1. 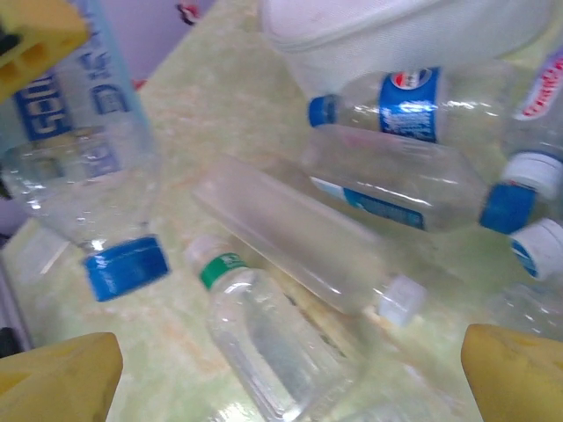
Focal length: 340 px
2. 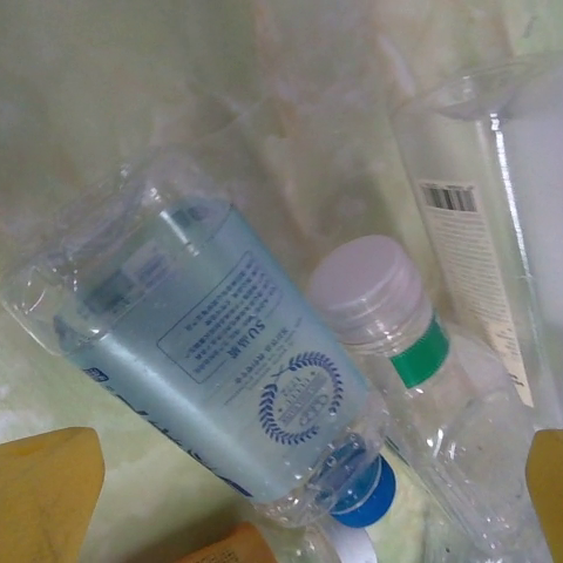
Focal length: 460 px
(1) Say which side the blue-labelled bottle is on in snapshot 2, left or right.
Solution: left
